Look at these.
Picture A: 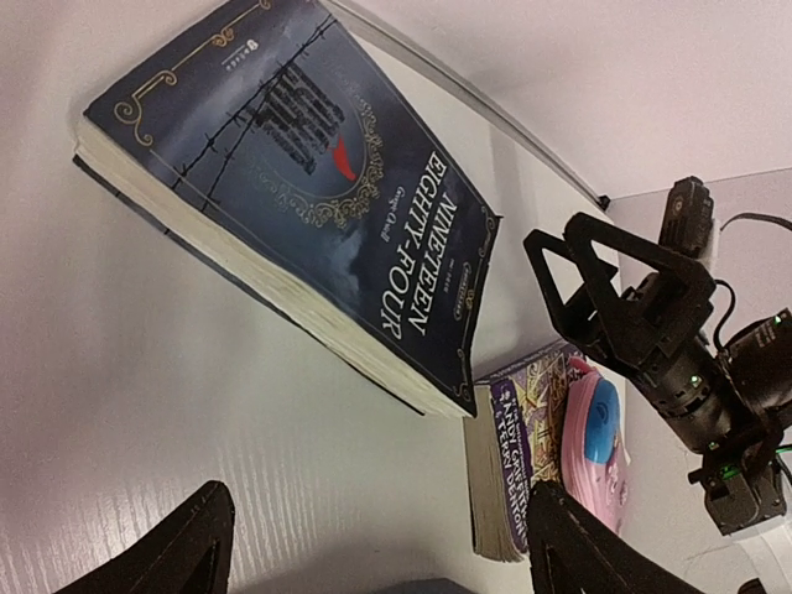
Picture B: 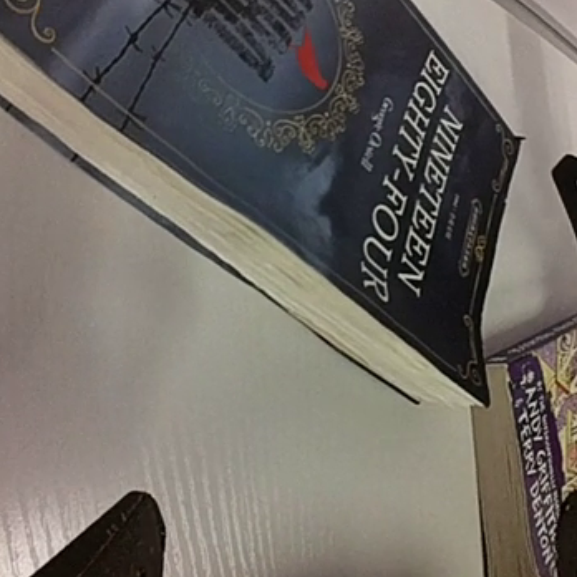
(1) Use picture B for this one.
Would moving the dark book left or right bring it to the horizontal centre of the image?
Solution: right
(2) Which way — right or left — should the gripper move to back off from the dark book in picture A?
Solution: right
